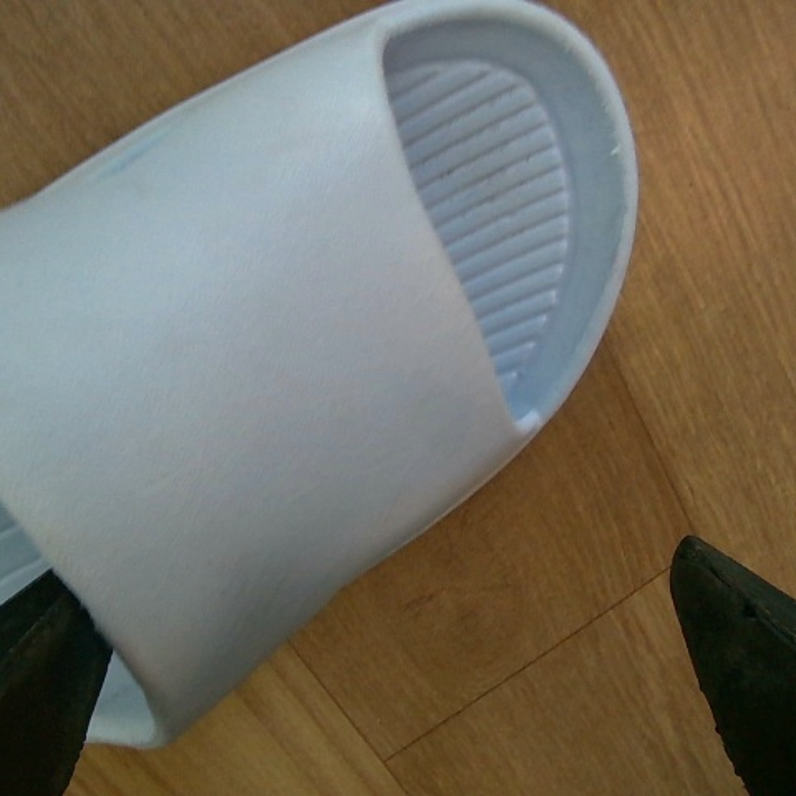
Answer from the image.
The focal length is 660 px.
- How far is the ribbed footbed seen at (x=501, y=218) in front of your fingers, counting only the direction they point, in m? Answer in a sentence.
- Depth-wise, along the approach, the ribbed footbed seen at (x=501, y=218) lies in front of the fingers by 0.060m.
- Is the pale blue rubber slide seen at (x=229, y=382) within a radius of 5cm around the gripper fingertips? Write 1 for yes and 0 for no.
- 1
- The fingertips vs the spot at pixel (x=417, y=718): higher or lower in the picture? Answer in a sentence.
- In the picture, the fingertips appear higher than the spot at pixel (x=417, y=718).
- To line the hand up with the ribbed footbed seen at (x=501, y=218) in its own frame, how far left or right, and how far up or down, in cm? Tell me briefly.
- The gripper should go 2.4cm right and 3.5cm up.
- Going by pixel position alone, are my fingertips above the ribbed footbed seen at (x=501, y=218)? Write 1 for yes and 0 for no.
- 0.
